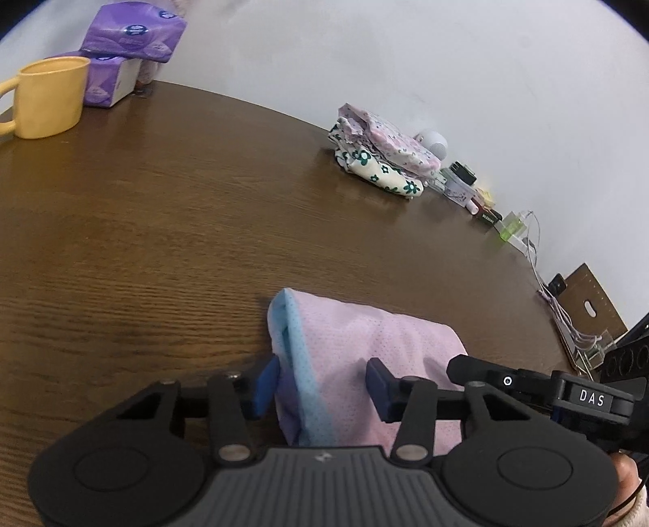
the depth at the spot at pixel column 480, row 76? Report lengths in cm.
Approximately 54.7 cm.
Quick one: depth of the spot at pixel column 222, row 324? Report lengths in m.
0.175 m.
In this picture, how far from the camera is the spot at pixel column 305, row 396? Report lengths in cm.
13.7 cm.
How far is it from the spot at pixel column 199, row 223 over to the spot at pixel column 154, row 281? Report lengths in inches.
My estimate is 2.8 in.
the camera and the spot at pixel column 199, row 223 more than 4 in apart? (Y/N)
Y
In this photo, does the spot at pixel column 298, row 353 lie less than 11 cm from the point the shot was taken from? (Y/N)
N
